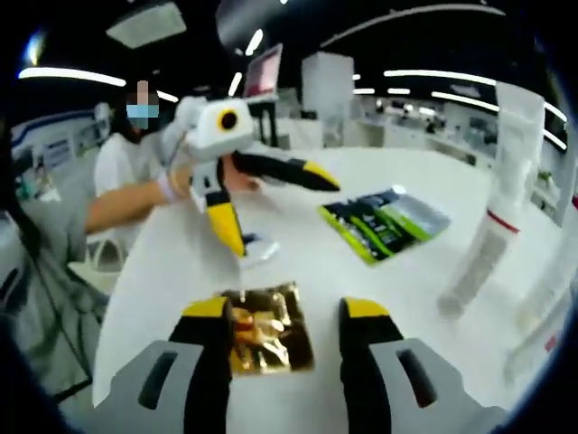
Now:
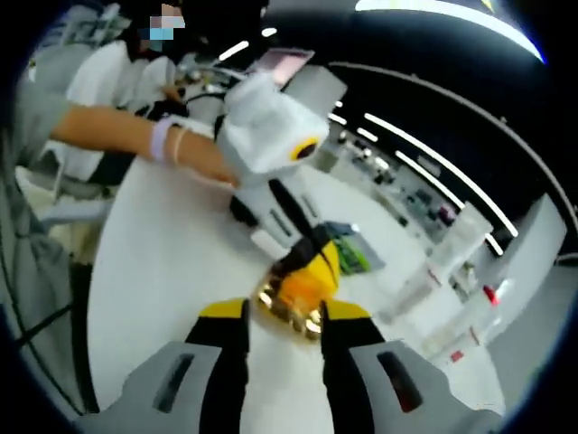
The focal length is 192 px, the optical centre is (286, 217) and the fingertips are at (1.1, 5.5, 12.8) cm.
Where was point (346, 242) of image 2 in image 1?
[385, 213]
